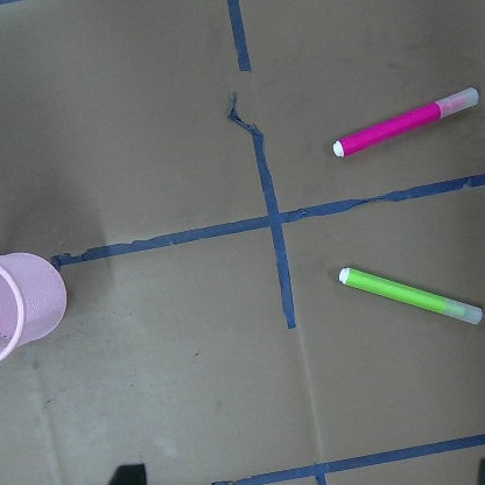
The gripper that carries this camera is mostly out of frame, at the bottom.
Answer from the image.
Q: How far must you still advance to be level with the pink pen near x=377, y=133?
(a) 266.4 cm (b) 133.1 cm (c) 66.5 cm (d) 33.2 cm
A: d
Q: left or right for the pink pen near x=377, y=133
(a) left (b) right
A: b
